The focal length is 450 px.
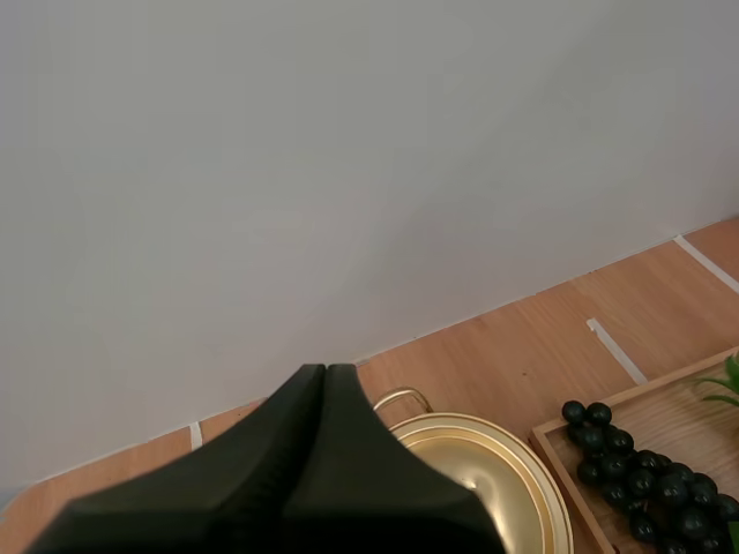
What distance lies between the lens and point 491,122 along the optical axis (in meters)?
0.341

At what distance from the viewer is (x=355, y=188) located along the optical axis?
1.123 ft

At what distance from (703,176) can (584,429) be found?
1.040 ft

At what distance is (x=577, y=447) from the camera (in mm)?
406

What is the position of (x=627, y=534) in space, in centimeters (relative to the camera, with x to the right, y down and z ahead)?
(20.1, 20.9, 35.8)

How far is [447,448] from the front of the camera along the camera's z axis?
14.33 inches

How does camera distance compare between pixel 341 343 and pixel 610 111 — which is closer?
pixel 610 111

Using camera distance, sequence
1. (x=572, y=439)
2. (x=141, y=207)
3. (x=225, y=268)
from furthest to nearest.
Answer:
(x=572, y=439), (x=225, y=268), (x=141, y=207)

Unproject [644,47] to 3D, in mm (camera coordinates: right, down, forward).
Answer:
(204, -174, 339)

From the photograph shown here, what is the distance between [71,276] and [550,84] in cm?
37.4

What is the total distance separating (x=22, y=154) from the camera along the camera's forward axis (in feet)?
0.815

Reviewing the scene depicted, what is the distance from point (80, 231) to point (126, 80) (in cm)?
11.1

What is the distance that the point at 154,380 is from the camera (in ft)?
1.385

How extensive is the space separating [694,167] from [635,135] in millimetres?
119

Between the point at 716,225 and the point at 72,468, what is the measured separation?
0.805 m

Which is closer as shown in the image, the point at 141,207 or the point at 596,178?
the point at 141,207

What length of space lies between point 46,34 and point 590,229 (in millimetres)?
479

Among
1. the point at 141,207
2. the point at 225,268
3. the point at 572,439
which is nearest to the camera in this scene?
the point at 141,207

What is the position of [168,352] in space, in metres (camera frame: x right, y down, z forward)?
(-0.188, 0.069, 0.401)

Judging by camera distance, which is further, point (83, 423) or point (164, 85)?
point (83, 423)

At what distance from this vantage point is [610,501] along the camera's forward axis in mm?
347

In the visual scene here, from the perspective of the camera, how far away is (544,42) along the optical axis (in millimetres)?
307

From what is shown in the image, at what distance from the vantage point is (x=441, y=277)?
0.457m
